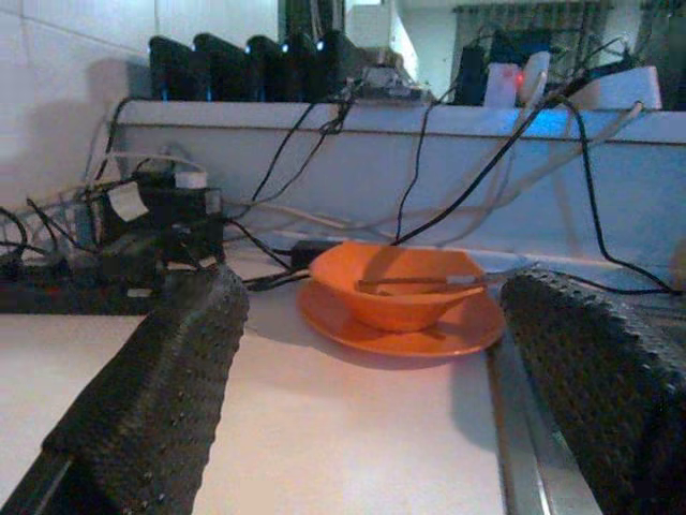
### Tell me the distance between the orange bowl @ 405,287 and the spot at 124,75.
63.6 cm

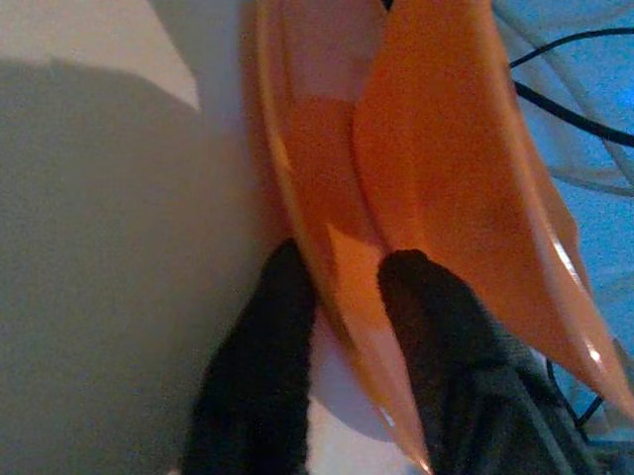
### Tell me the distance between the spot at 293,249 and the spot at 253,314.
2.3 cm

